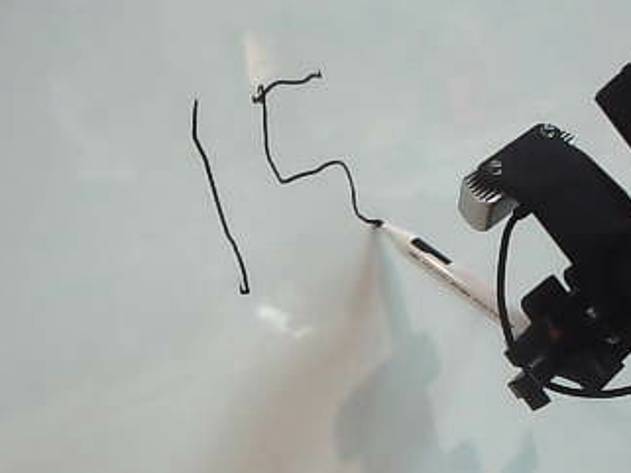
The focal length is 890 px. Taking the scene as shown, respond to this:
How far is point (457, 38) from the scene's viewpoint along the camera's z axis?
591 millimetres

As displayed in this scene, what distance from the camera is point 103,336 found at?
50.3 centimetres

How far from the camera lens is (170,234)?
516mm

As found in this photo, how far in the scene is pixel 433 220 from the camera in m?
0.595

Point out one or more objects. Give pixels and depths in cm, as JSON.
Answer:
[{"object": "slim white-barrelled marker pen", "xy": [439, 267], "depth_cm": 58.4}]

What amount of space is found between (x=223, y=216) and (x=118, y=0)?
0.129m

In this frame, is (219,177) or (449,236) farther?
(449,236)

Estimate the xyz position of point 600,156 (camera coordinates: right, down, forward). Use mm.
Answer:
(204, -57, 651)

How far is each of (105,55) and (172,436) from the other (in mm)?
220

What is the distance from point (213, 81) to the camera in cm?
52.2

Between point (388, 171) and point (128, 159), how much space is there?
0.167 meters

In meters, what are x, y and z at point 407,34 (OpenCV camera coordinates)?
(0.058, -0.125, 0.575)

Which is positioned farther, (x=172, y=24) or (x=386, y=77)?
(x=386, y=77)

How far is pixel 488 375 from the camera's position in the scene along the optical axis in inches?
24.58

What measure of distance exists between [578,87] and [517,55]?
0.188 ft

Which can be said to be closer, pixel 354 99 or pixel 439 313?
pixel 354 99

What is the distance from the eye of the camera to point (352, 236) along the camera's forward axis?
1.866 feet

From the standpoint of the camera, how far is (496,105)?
23.99 inches
